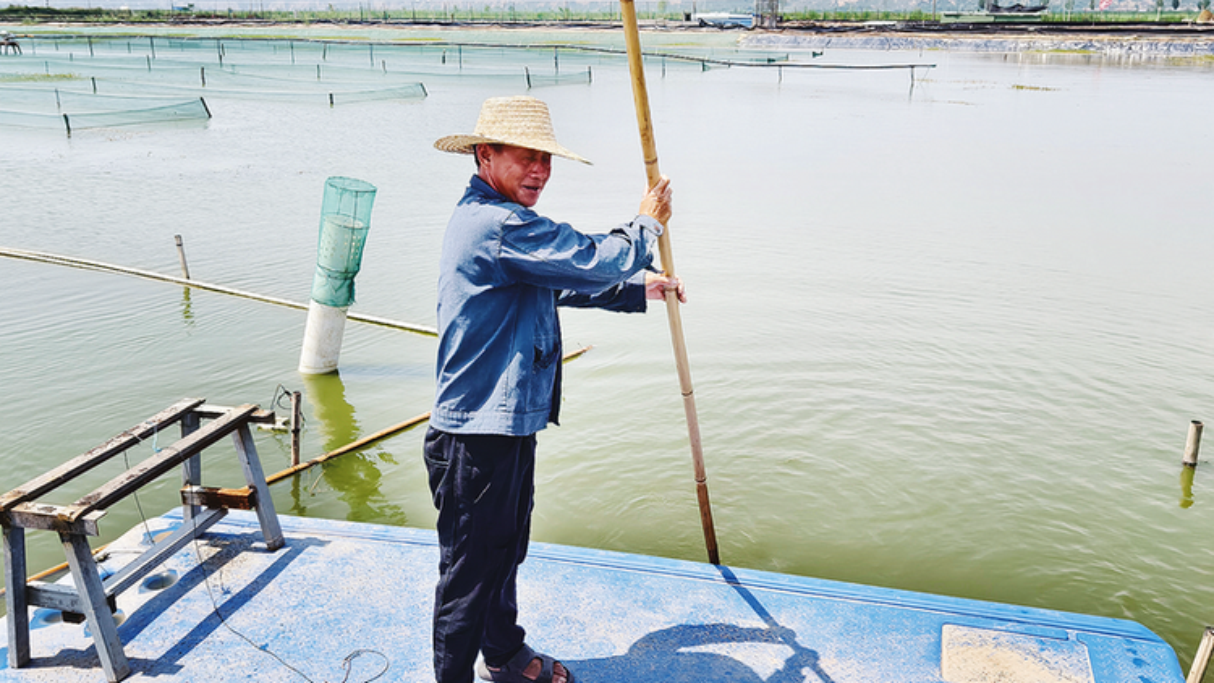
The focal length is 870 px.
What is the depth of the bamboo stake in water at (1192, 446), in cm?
567.2
